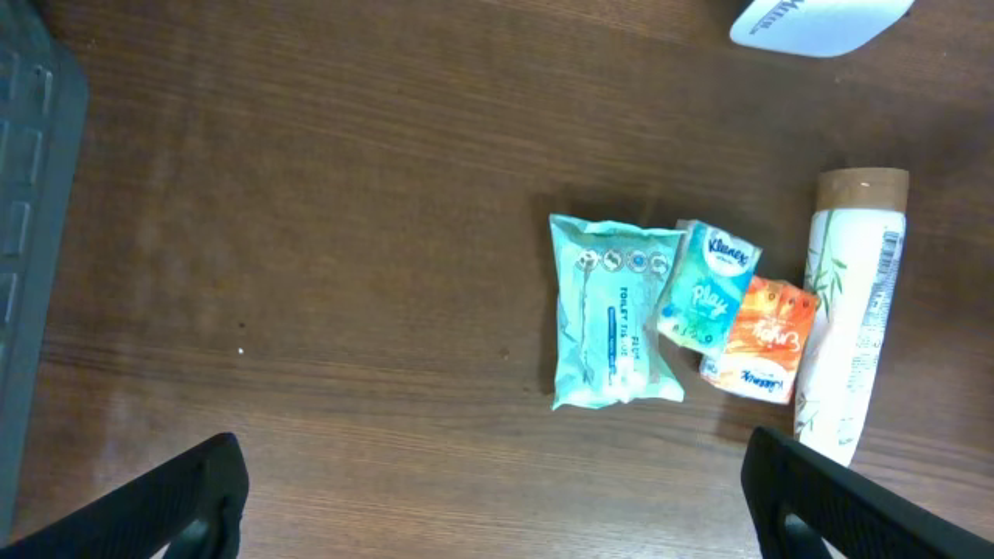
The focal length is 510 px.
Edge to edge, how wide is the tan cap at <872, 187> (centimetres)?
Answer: That'd be about 2.5 cm.
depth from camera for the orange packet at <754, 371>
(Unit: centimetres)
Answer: Maybe 32.5 cm.
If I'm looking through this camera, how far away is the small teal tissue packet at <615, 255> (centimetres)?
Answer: Close to 30.5 cm.
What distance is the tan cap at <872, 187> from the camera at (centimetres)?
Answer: It's roughly 30.6 cm from the lens.
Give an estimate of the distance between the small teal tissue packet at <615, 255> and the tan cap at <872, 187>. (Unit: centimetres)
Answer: It comes to 16.4 cm.
